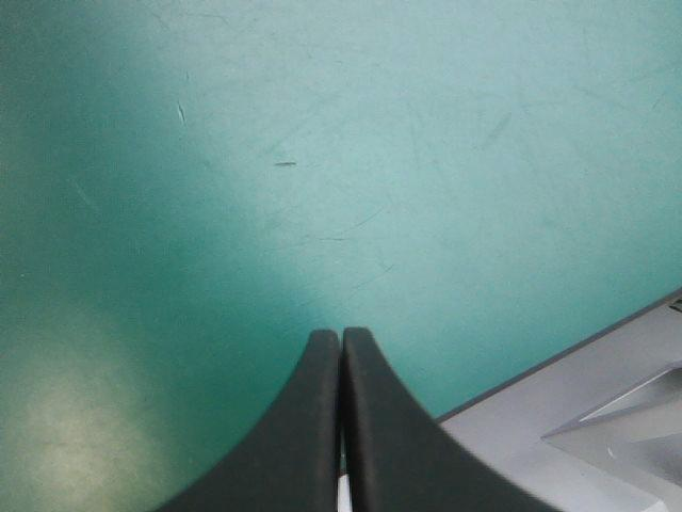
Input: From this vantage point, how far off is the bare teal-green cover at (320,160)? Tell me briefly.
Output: Roughly 23.7 cm from the viewpoint.
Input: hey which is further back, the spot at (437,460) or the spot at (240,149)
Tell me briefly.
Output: the spot at (240,149)
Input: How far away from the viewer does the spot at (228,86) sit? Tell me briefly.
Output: About 23.8 cm.
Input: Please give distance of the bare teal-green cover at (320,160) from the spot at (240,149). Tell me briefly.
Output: 3.6 cm or so.
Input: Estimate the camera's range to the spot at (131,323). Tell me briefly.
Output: Close to 22.2 cm.
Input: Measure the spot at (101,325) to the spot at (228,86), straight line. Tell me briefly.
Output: It comes to 11.7 cm.
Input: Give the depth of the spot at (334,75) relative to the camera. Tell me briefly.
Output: 24.3 cm or so.
